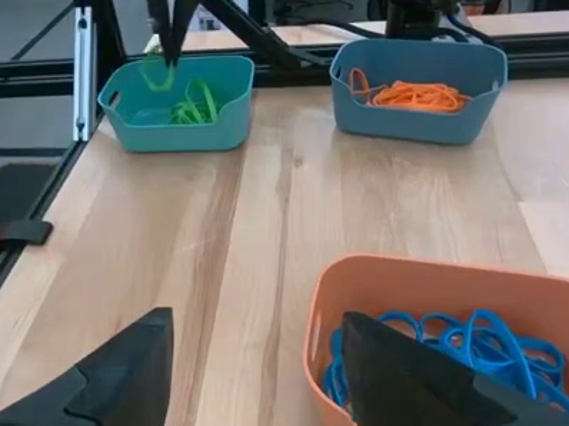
Is the orange basket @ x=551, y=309 left or right of the gripper, and by how much? Tell me briefly.
Answer: Close to 7.1 inches right.
How far off is the orange basket from whoever took this picture? Answer in a sentence.
Answer: It's 10.3 inches away.
